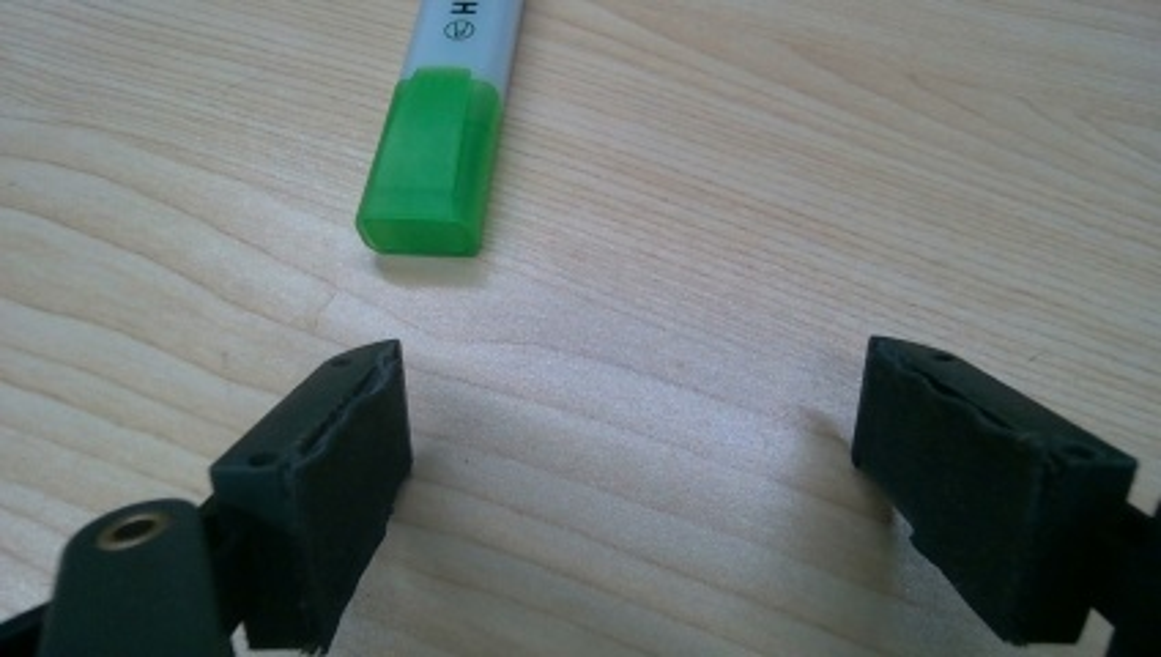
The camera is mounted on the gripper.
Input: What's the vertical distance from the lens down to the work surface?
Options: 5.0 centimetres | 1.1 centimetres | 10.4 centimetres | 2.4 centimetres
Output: 10.4 centimetres
